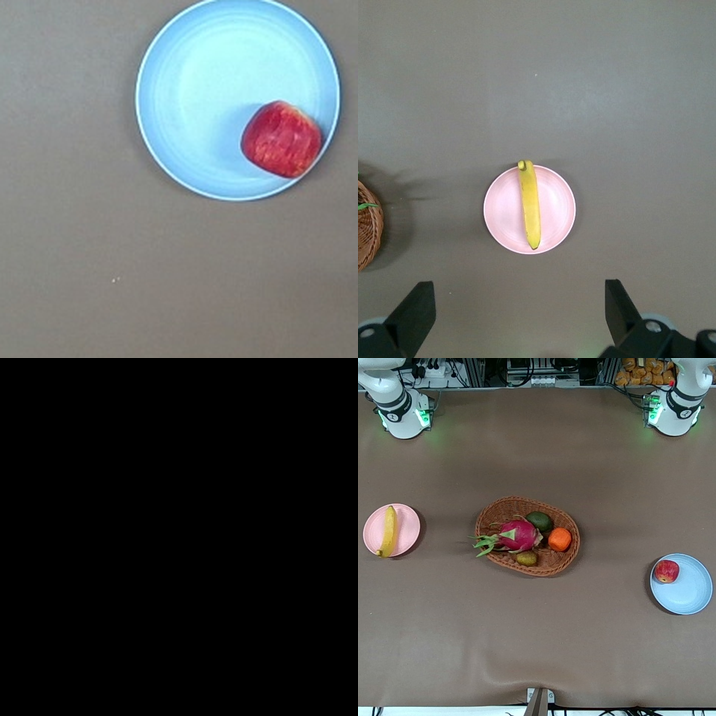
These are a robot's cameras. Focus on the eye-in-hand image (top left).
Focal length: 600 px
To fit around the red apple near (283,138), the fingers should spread 72 mm.
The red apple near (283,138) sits 564 mm from the camera.
